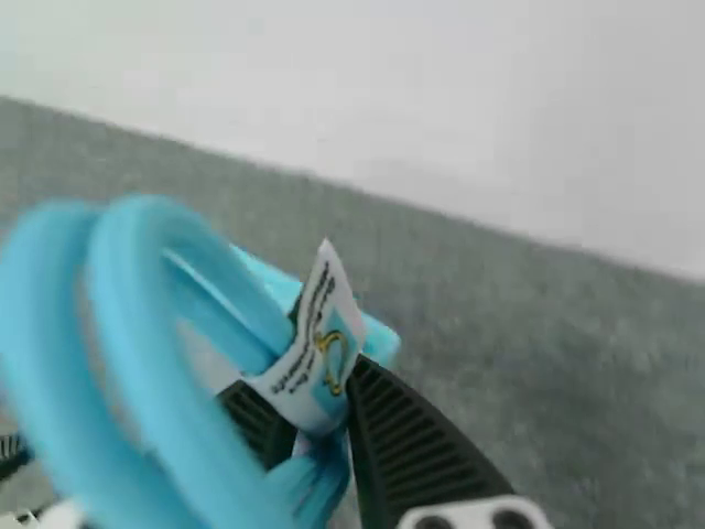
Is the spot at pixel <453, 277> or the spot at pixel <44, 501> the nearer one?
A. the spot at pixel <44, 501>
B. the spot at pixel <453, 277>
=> A
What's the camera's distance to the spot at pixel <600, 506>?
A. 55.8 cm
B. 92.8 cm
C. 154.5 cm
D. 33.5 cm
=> D
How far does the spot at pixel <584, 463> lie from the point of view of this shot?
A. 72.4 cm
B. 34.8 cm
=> B
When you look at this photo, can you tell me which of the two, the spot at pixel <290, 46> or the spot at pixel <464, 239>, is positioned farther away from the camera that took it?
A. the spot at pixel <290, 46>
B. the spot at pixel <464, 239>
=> B
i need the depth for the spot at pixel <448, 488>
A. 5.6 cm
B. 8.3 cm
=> B
